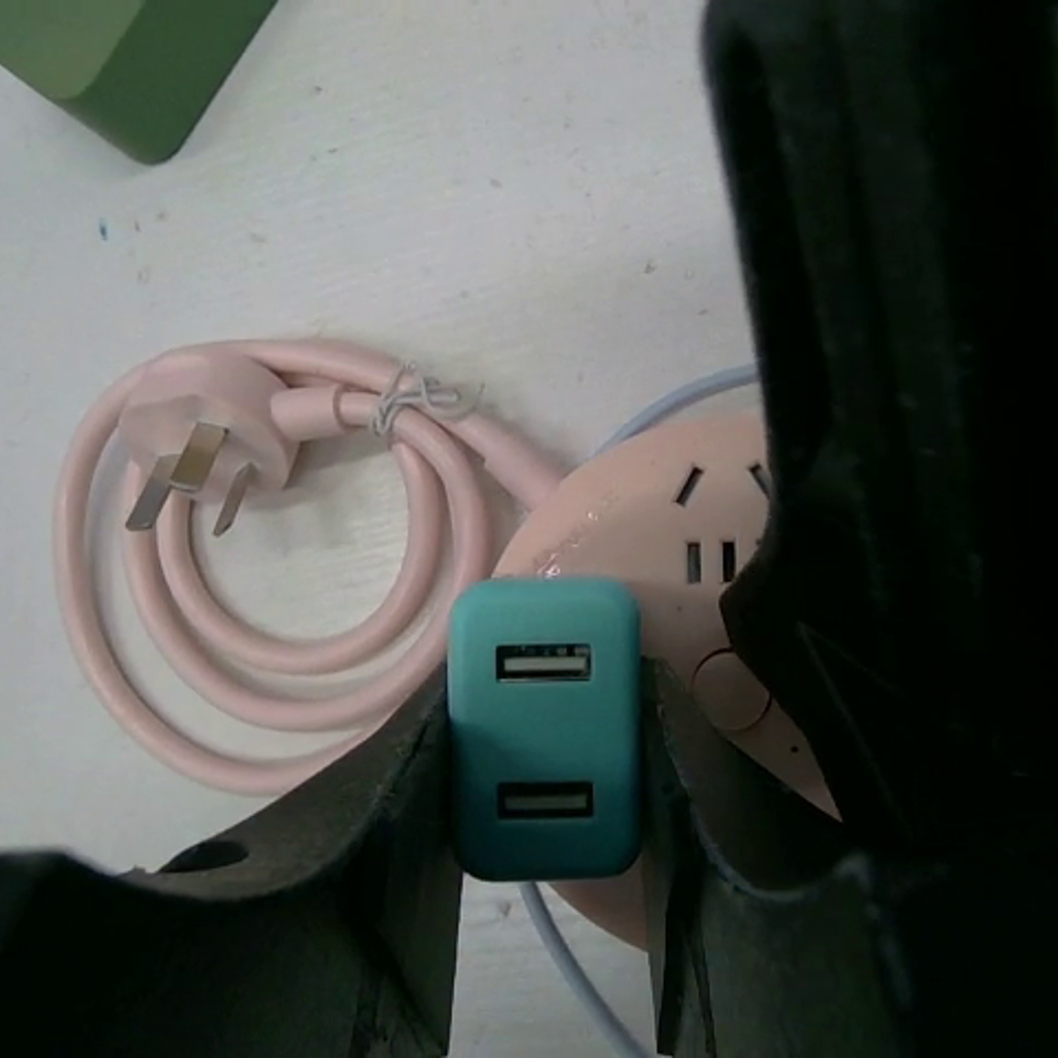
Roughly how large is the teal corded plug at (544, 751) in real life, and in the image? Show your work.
Actual size: about 3.9 cm
Edge pixels: (544, 580), (544, 878)
Apparent size = 878 - 580 = 298 px
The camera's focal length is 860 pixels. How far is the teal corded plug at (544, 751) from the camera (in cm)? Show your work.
Distance = focal length * actual size / apparent size = 860 * 3.9 / 298 = 11.3 cm
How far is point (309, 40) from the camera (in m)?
0.219
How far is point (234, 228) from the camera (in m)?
0.219
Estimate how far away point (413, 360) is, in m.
0.205
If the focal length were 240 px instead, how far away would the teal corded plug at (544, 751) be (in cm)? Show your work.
Distance = focal length * actual size / apparent size = 240 * 3.9 / 298 = 3.1 cm
